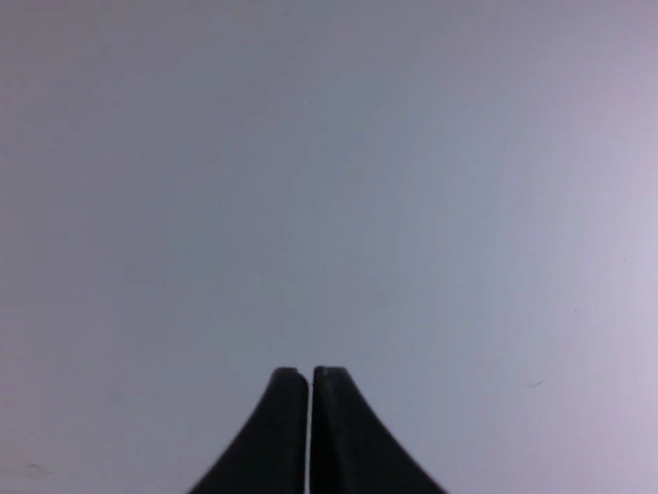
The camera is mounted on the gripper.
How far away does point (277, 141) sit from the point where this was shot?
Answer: 22.9 inches
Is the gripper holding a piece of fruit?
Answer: No, there is no fruit in the gripper.
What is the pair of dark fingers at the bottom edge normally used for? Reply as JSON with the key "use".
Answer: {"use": "gripping and holding objects"}
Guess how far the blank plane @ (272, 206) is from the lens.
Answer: 23.0 inches
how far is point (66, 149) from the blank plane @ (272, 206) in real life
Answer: 8.0 inches
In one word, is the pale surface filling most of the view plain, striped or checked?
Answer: Plain
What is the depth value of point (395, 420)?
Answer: 23.7 inches
